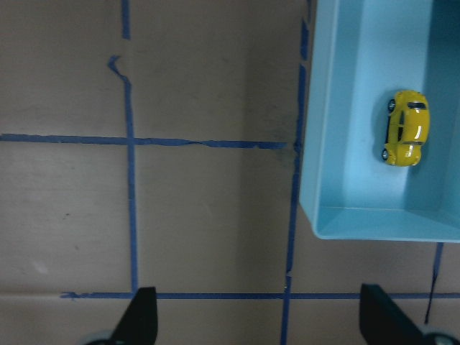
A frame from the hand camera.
- How far does the camera sit from the car near (407, 129)?
- 451 millimeters
- Give me a length estimate for the car near (407, 129).
- 106 millimeters
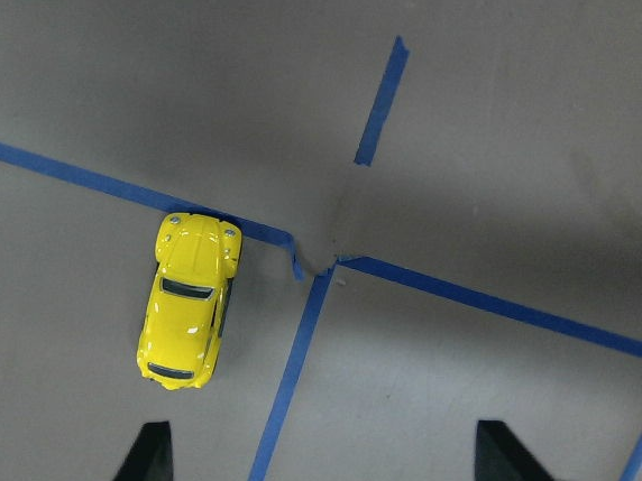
- How far does the camera sit from the car near (196, 246)?
- 291 millimeters
